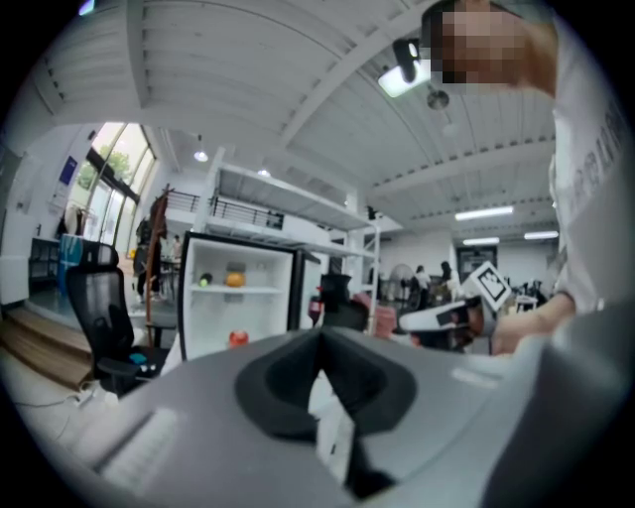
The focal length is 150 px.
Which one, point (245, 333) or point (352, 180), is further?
point (352, 180)

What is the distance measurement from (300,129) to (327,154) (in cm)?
57.3

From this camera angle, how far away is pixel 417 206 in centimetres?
310.6

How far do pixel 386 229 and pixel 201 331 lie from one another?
4.837m

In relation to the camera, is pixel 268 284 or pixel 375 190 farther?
pixel 375 190

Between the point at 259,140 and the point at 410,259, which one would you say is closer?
the point at 259,140

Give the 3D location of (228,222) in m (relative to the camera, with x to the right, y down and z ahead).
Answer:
(-0.626, -0.220, 0.942)

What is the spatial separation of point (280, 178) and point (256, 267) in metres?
3.553

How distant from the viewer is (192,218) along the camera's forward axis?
3.727 m

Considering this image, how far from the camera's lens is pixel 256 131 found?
152.7 centimetres

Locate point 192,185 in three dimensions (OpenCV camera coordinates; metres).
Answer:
(-3.865, -2.137, 3.572)

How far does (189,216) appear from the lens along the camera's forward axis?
3.660 m

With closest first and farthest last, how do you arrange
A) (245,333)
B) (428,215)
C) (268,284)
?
(245,333) → (268,284) → (428,215)

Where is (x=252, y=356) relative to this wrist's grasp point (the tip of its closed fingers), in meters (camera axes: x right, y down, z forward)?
(-0.040, -0.003, -0.048)

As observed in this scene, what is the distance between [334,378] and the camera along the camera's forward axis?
8.7 centimetres

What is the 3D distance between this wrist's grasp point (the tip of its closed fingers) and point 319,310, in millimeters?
663

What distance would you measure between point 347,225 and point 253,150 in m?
1.682

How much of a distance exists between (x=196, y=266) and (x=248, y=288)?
26.3cm

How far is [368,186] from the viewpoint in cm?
268.9

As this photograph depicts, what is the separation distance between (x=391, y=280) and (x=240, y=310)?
2.981m

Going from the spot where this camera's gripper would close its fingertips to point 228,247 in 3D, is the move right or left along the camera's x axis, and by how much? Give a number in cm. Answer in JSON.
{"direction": "left", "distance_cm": 32.6}

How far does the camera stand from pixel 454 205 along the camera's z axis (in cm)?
264.9

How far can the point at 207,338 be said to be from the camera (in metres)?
0.536

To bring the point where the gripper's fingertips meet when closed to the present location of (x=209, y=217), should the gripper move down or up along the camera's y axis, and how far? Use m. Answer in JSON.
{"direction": "up", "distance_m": 0.295}

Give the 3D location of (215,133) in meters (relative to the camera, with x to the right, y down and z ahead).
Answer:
(-1.275, -1.504, 1.337)

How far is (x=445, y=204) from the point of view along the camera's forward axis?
2.720 m

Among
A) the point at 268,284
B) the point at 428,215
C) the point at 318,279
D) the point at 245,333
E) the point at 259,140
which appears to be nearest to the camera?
the point at 245,333
